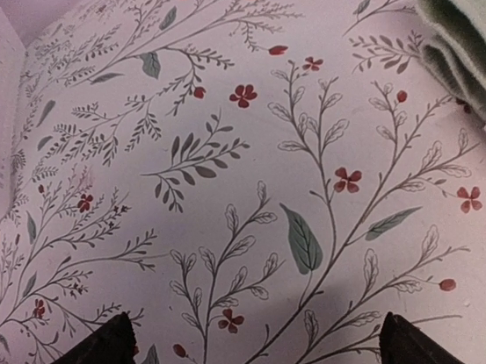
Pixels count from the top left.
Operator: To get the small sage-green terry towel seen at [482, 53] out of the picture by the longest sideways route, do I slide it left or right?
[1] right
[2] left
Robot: [2] left
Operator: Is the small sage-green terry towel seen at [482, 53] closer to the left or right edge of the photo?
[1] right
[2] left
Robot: [1] right
